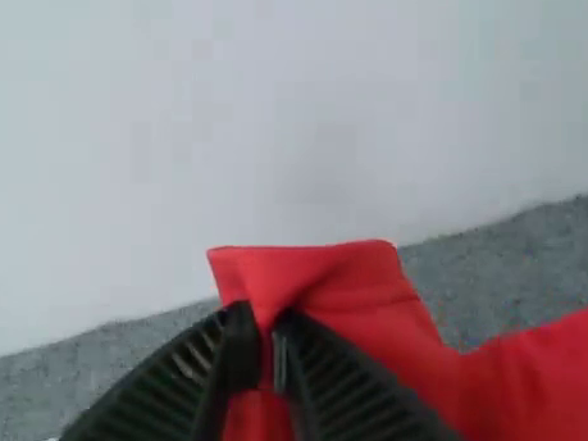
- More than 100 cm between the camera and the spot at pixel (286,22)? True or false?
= False.
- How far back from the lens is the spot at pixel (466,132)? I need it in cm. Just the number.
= 51.8
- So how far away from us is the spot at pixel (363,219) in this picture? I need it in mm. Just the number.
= 558
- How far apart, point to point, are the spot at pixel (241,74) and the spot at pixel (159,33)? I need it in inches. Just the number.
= 2.6
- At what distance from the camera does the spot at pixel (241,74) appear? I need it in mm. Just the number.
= 446
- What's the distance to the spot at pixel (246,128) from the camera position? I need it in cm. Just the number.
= 47.6
